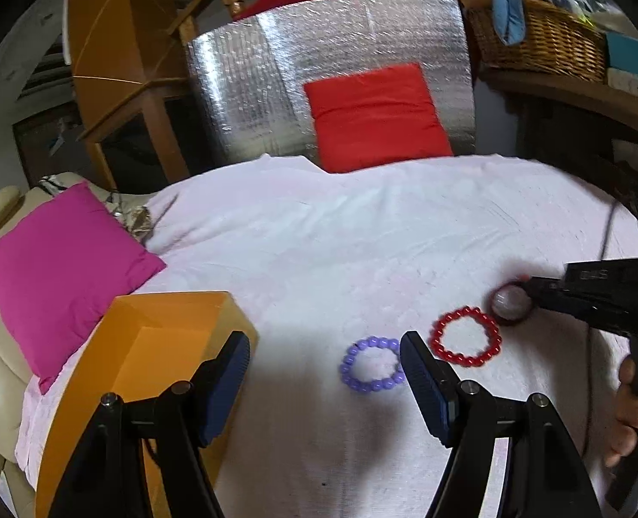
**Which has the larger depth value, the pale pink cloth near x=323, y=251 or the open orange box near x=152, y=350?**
The pale pink cloth.

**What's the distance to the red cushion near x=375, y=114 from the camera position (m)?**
Around 0.686 m.

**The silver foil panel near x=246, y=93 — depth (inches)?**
Around 31.2 in.

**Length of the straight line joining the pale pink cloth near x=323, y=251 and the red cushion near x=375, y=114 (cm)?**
Around 56.5 cm.

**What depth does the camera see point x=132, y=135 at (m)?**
Around 0.675 m.

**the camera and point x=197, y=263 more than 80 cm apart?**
No.

